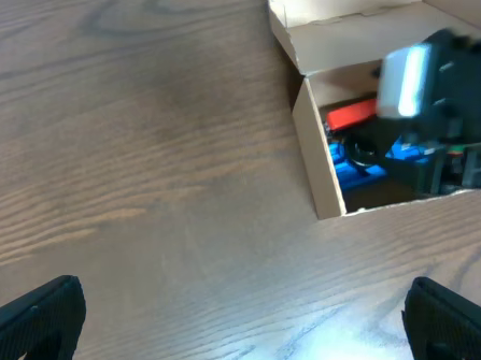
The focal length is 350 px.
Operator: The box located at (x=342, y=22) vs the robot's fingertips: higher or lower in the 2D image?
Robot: higher
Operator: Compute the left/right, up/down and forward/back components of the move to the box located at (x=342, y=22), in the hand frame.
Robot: right by 12.2 cm, then up by 5.0 cm, then forward by 38.5 cm
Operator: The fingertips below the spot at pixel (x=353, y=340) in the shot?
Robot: no
